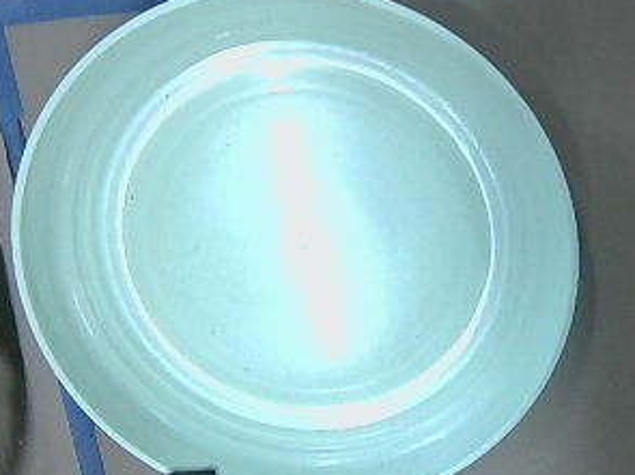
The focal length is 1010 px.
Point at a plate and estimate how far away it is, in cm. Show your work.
Location: (295, 222)
Edge pixels: (13, 245), (575, 245)
Apparent size = 575 - 13 = 562 px
Real size ≈ 19.6 cm
Depth = focal length * real size / apparent size = 1010 * 19.6 / 562 = 35.2 cm
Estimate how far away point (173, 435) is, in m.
0.38
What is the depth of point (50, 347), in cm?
36.2
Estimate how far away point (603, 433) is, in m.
0.40
